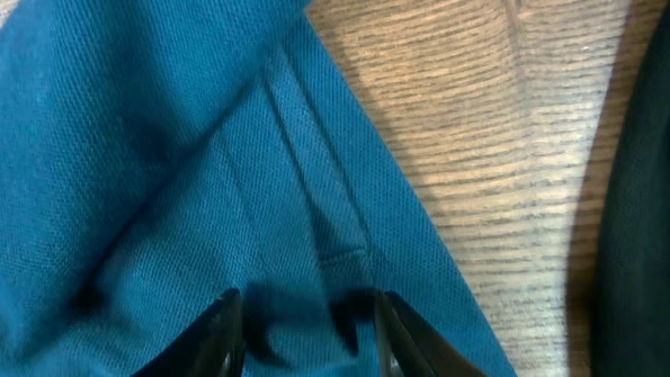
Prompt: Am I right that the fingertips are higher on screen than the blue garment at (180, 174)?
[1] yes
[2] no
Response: 2

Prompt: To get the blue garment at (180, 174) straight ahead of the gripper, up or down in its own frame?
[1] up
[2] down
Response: 1

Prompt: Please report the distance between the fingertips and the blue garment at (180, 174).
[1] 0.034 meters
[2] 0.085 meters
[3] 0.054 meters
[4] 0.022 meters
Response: 3

